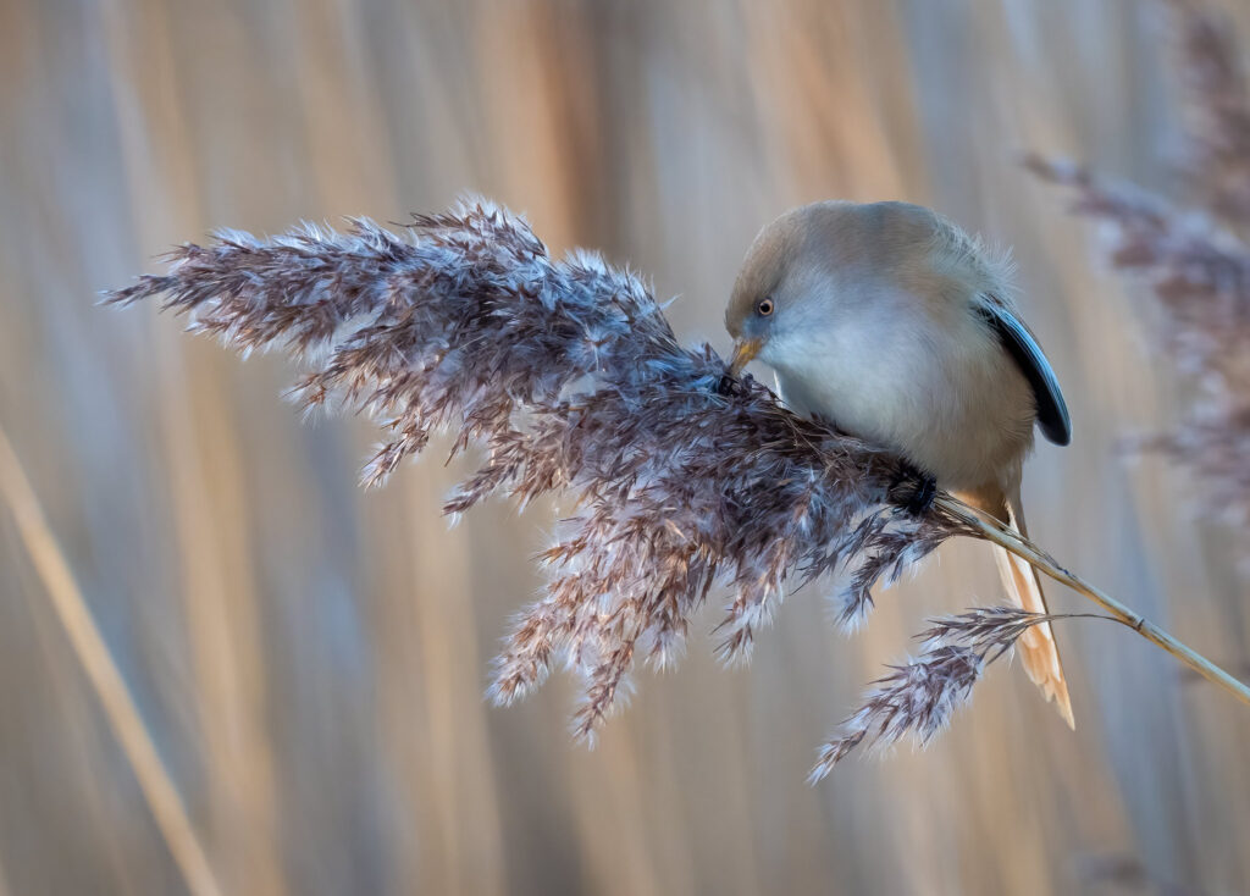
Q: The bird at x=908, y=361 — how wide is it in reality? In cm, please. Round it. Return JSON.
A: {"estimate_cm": 5}
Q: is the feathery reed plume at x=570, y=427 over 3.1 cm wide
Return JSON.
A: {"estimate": true}
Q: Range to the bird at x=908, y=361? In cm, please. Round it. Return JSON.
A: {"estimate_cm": 34}
